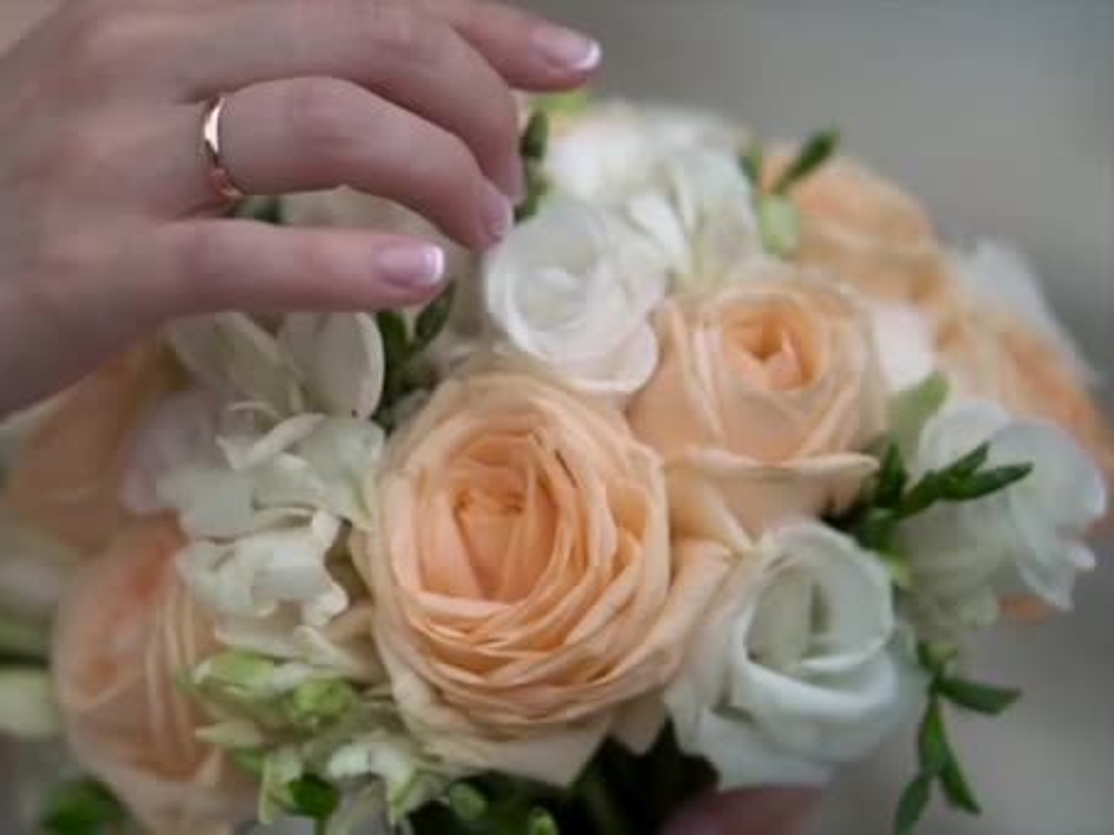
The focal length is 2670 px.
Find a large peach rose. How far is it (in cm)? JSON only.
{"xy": [524, 574], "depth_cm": 46.5}
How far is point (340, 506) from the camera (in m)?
0.47
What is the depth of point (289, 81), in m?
0.48
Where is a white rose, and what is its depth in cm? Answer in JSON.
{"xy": [792, 662], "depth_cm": 46.8}
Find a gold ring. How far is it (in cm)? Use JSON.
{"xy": [216, 150], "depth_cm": 48.0}
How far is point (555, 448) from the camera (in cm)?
46.3
